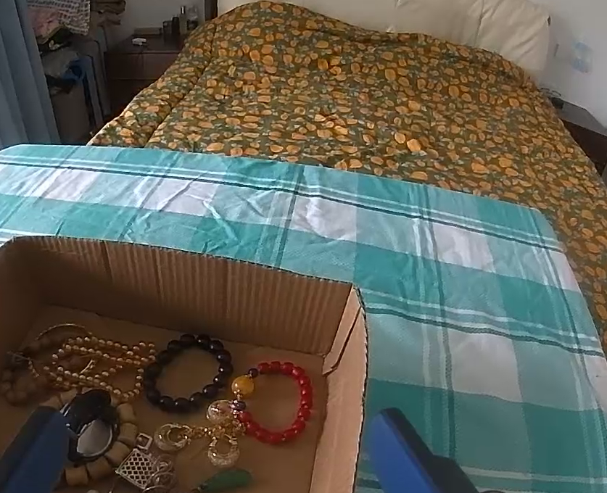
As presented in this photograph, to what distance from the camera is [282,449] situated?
305 mm

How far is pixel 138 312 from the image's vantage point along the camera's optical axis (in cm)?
36.5

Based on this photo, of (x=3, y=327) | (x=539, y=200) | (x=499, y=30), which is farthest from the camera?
(x=499, y=30)

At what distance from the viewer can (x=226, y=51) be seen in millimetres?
1759

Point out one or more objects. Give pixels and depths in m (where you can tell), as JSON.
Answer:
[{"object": "orange patterned quilt", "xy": [406, 112], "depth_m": 1.558}, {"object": "teal checked tablecloth", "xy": [457, 308], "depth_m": 0.444}, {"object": "red bead bracelet", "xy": [286, 399]}, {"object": "black watch", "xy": [94, 428]}, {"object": "dark bead bracelet", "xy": [190, 373]}, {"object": "open cardboard box", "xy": [341, 438]}]

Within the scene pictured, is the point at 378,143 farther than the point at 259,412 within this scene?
Yes

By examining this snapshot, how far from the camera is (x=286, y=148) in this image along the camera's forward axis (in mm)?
1241

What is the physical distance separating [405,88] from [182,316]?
5.337 ft

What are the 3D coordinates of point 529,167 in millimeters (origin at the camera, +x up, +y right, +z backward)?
(279, 780, -1373)

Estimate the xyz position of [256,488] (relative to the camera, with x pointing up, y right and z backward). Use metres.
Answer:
(-0.169, -0.028, -0.279)

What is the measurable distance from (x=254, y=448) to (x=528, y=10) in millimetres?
2334

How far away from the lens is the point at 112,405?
0.985 ft

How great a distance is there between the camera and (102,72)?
204.6 centimetres

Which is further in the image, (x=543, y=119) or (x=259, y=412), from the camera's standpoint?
(x=543, y=119)

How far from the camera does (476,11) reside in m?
1.829

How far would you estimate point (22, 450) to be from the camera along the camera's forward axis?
79 millimetres

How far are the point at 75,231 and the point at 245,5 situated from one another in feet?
5.761

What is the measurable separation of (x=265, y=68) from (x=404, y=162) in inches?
30.84
